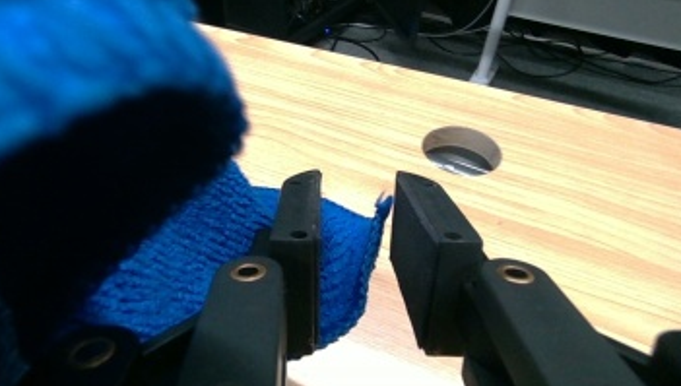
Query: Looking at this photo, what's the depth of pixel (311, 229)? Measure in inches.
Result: 3.1 in
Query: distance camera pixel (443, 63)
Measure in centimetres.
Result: 162.7 cm
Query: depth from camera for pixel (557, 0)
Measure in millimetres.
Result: 1272 mm
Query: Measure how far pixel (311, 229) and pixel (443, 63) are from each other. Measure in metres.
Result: 1.676 m
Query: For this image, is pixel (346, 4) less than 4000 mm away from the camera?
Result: Yes
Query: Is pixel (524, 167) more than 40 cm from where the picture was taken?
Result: No
